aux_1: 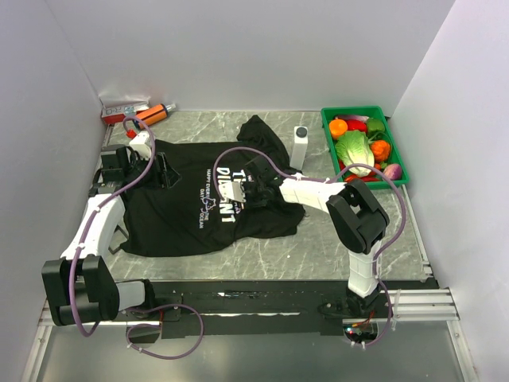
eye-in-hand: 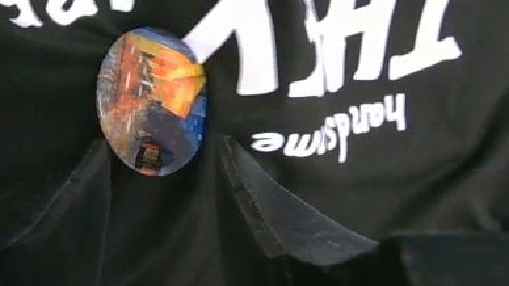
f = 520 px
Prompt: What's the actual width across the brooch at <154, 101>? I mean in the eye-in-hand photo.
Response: Approx. 3.2 centimetres

